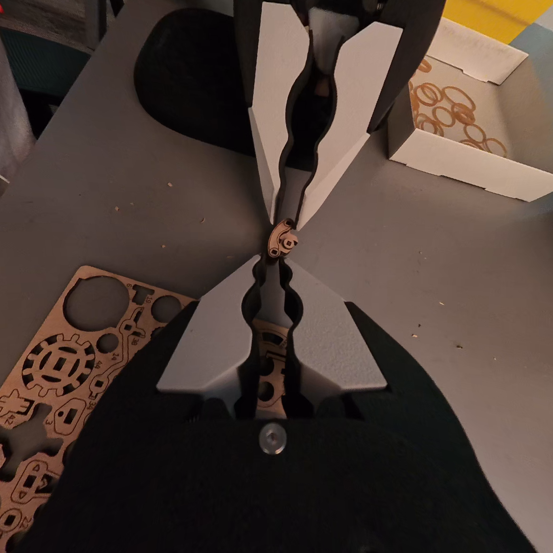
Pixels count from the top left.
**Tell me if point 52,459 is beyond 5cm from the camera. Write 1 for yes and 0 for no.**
1

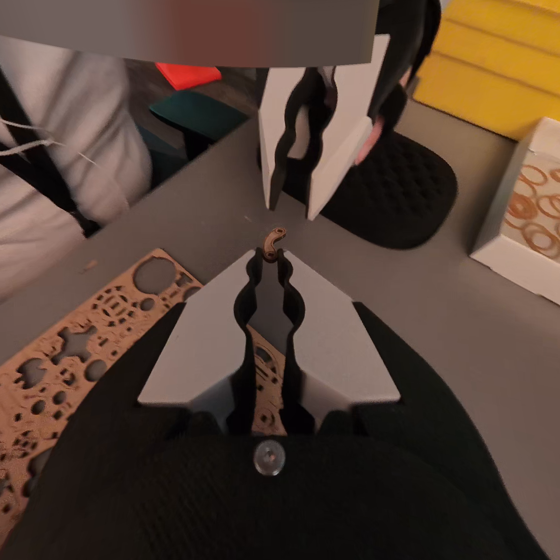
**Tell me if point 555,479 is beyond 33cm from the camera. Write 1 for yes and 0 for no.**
0

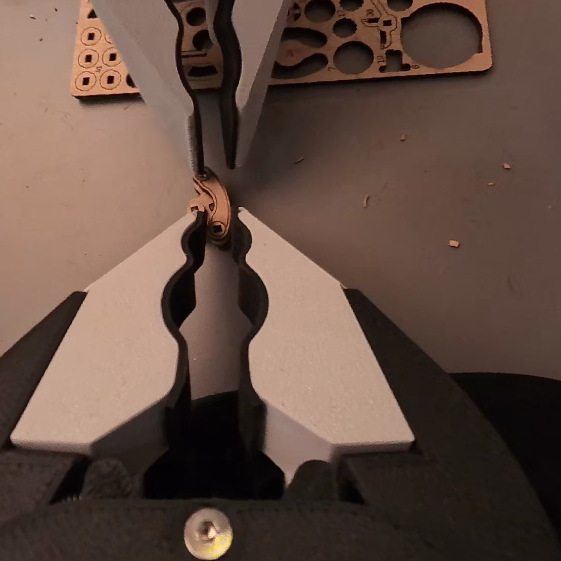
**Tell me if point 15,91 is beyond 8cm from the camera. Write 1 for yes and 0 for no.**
1

